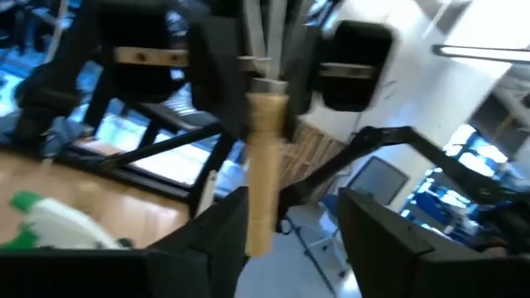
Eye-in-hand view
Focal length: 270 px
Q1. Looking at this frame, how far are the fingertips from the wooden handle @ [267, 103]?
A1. Approx. 42 mm.

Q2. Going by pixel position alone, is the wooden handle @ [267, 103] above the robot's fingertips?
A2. Yes.

